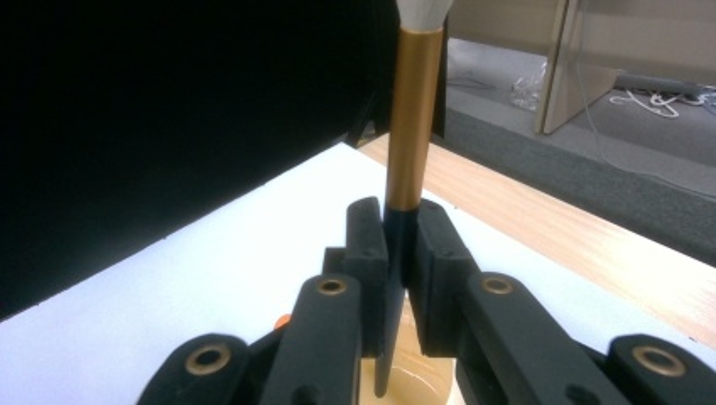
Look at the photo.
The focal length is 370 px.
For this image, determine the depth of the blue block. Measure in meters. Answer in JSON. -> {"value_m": null}
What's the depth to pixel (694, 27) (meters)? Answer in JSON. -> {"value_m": 1.1}
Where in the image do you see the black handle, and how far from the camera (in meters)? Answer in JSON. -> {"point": [401, 245], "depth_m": 0.1}
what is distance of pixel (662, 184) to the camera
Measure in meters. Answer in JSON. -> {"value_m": 1.3}
